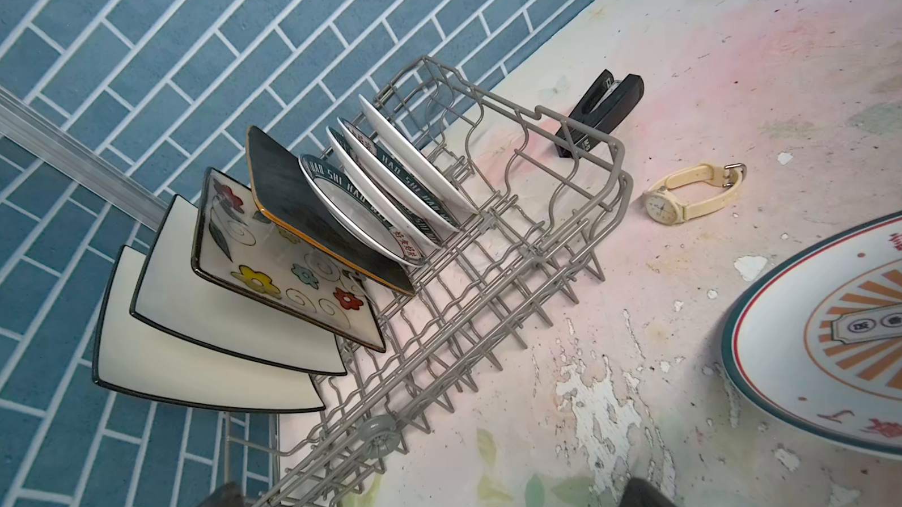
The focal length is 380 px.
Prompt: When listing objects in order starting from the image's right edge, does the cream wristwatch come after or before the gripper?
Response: before

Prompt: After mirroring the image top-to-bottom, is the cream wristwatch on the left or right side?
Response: right

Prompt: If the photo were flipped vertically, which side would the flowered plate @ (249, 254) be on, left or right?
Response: left

